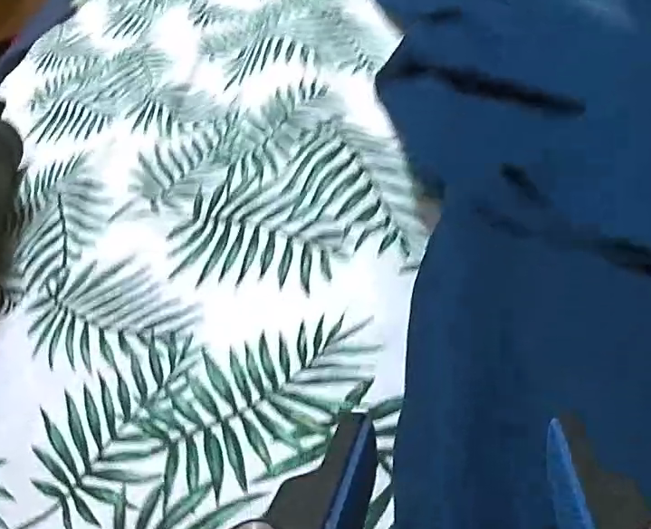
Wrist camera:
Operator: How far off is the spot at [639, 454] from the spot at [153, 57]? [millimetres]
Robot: 500 mm
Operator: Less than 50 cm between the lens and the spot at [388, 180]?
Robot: Yes
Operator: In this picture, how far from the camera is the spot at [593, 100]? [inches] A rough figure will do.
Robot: 13 in
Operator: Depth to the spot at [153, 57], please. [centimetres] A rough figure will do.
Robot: 49 cm
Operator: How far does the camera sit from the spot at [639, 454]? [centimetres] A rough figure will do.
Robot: 16 cm
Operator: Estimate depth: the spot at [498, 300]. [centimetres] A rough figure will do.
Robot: 21 cm
